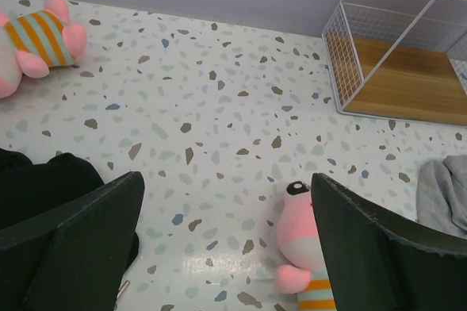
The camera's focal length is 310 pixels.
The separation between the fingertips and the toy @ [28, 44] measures 39.3 centimetres.
